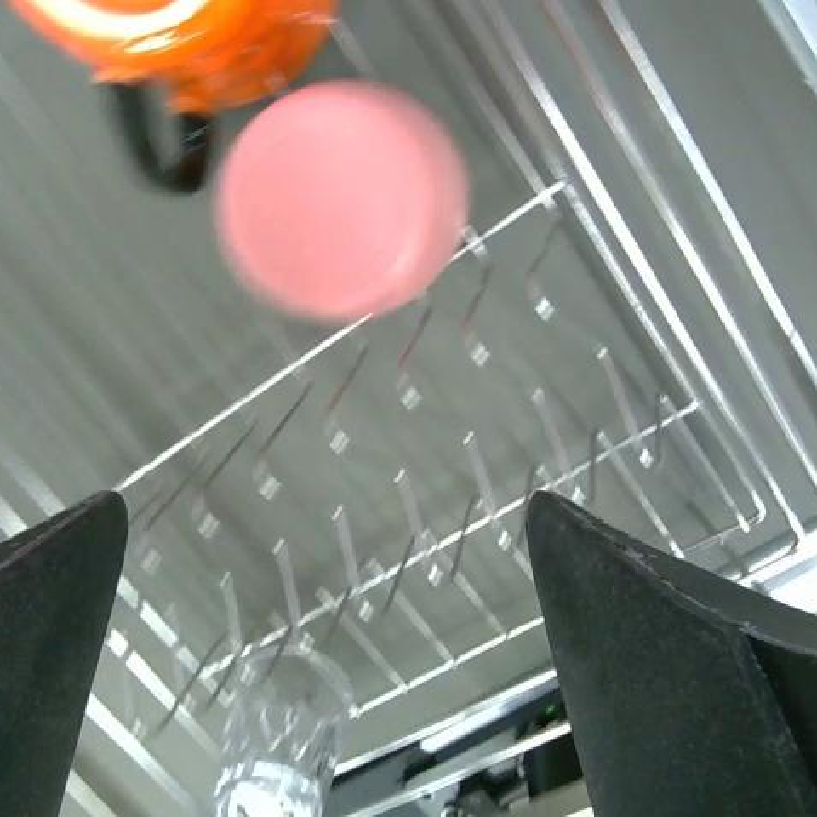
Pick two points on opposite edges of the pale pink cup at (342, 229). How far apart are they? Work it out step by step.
Actual size ≈ 5.7 cm
Edge pixels: (342, 80), (342, 320)
Size in the image = 320 − 80 = 240 px
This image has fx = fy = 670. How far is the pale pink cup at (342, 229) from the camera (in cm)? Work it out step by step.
Distance = focal length × actual size ÷ size in the image = 670 × 5.7 ÷ 240 = 15.9 cm
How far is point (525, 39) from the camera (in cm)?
26.2
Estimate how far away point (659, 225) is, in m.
0.278
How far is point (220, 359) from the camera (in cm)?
32.2
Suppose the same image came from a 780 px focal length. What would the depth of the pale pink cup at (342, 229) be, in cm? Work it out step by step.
Distance = focal length × actual size ÷ size in the image = 780 × 5.7 ÷ 240 = 18.5 cm
